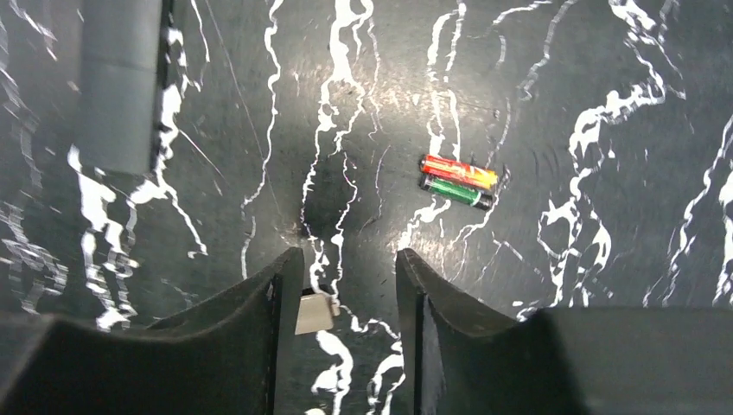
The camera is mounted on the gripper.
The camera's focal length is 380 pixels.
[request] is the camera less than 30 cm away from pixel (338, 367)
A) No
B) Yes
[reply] B) Yes
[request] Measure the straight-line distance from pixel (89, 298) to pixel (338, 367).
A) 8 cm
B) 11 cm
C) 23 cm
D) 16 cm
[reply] D) 16 cm
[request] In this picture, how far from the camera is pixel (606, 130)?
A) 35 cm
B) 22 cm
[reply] B) 22 cm
